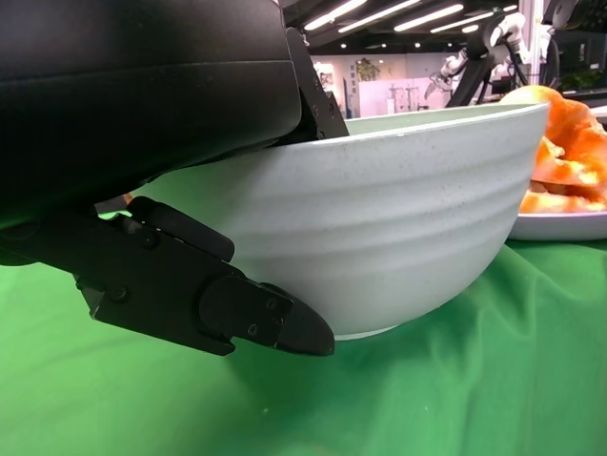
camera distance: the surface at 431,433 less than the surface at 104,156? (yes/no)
no
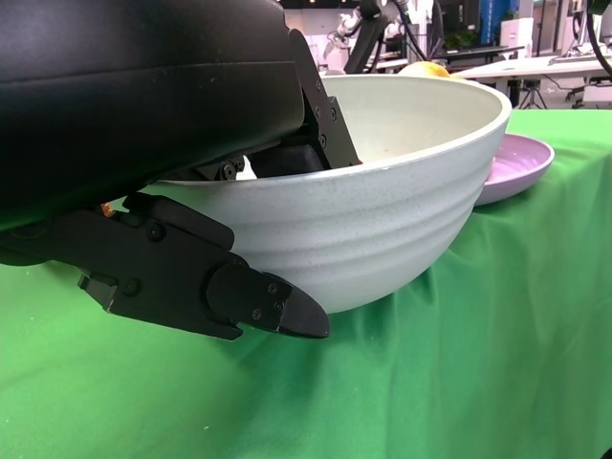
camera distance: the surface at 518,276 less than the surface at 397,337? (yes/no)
no
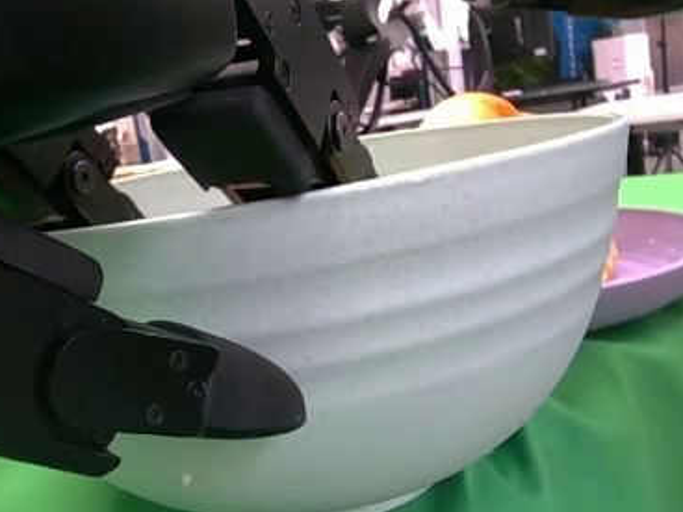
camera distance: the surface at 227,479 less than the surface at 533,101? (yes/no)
yes
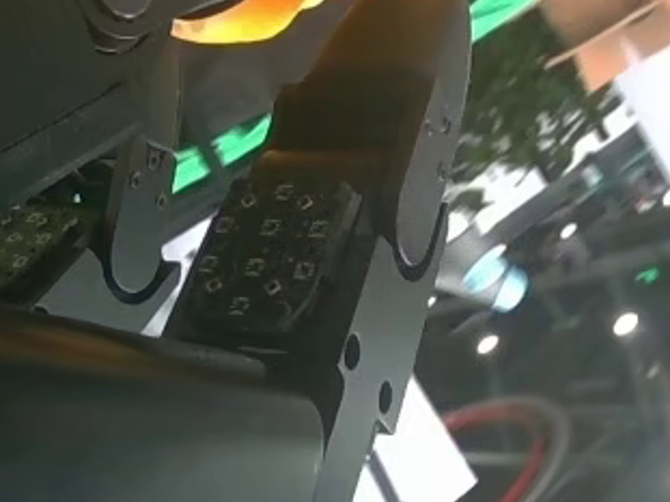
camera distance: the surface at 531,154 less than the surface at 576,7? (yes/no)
no
